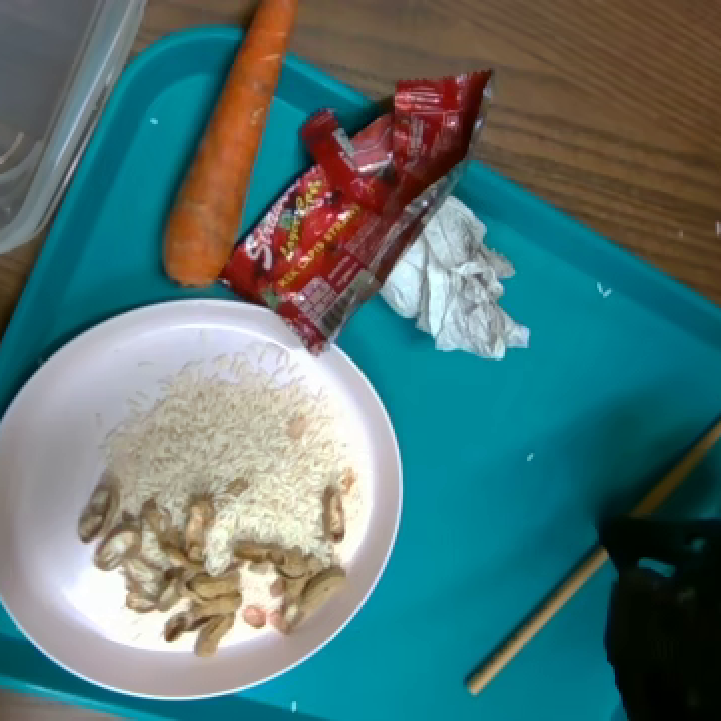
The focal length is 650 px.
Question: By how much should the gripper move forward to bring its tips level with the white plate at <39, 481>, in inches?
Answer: 6.2

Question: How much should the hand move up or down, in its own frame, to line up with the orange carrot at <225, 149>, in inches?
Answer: up by 1.4

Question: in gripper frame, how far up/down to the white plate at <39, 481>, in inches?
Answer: down by 3.8

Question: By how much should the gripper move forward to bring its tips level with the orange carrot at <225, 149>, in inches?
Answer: 7.8

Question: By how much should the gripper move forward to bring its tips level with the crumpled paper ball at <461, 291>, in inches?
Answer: 7.7

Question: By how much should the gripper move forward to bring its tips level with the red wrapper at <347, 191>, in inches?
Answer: 8.4

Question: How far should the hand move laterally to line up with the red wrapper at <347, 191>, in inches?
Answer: right by 0.8

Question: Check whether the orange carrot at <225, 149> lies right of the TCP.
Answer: no

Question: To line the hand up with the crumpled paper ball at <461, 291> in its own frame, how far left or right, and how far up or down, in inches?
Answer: right by 2.8 / down by 1.0

